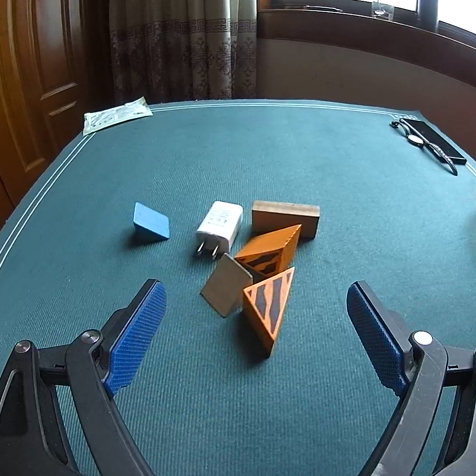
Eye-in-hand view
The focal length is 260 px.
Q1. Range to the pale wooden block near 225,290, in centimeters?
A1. 18.2

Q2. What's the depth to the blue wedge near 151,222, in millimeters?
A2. 228

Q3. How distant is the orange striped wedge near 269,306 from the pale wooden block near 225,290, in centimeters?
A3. 4.1

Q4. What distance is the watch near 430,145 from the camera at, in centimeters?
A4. 38.2

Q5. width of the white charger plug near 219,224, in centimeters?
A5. 3.2

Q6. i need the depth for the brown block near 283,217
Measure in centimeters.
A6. 22.7

